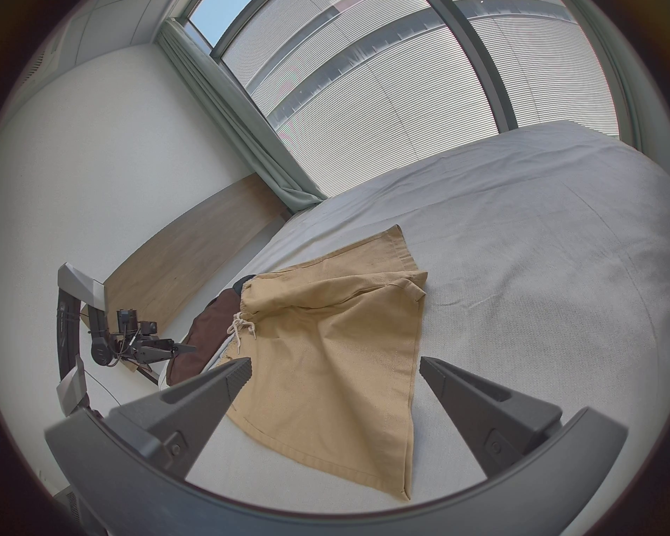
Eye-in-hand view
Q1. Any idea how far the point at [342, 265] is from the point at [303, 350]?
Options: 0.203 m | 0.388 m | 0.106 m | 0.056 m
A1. 0.203 m

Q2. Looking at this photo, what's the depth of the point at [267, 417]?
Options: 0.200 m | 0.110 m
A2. 0.200 m

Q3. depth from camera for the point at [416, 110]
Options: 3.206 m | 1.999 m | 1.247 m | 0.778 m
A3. 0.778 m

